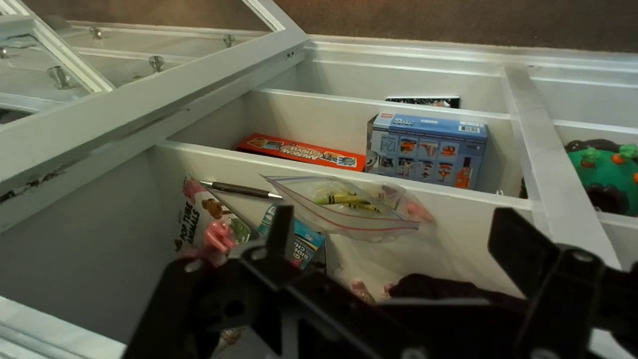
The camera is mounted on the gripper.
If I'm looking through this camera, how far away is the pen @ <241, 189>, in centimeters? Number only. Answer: 52
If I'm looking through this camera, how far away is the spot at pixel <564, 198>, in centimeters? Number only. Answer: 37
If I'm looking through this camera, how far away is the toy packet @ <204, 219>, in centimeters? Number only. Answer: 56
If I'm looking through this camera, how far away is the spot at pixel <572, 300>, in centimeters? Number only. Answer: 9
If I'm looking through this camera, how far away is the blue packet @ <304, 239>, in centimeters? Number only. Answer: 49
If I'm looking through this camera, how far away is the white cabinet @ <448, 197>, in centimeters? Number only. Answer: 42
